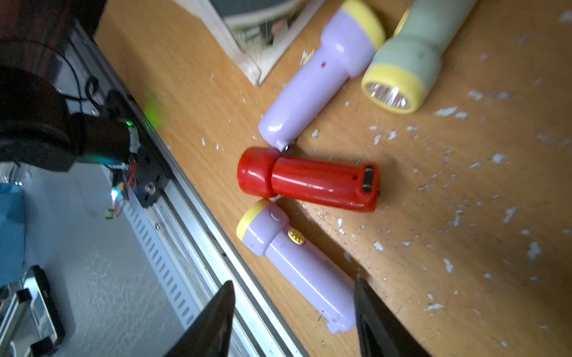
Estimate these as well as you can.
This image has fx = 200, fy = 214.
Which is nearer to bumping into the top border of the picture: the half-hidden flashlight located at column 322, row 283 or the lilac flashlight located at column 352, row 35? the lilac flashlight
If the photo is cropped starting at the upper edge, would the pale green flashlight located at column 400, row 77 be removed before the half-hidden flashlight located at column 322, row 283? yes
If a hand at the photo's centre reaches for the pale green flashlight located at column 400, row 77, does it go left or right? right
